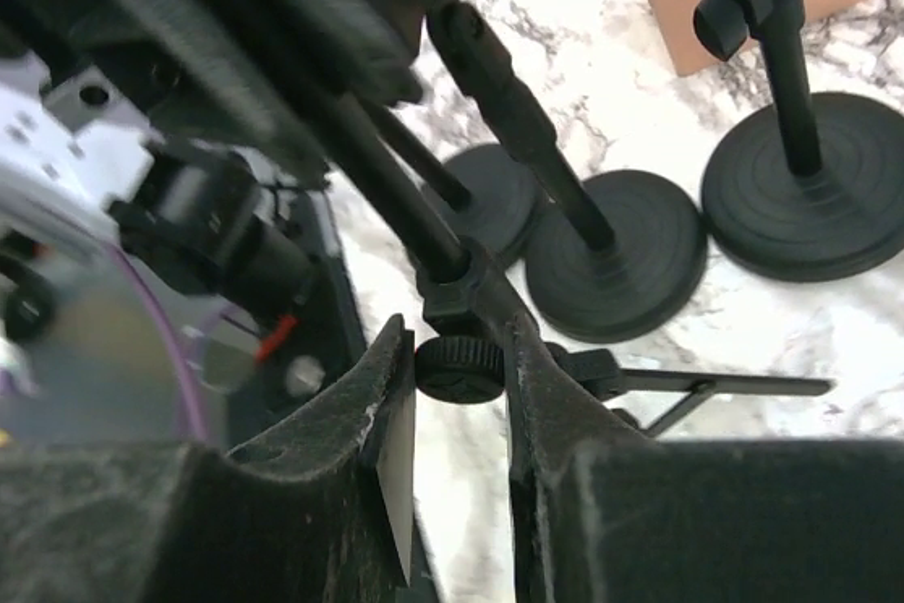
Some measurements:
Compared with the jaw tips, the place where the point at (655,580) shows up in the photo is lower.
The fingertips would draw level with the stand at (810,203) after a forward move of 13.5 centimetres.
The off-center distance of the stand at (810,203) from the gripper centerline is 16.2 centimetres to the right.
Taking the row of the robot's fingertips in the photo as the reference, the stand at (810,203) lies above it.
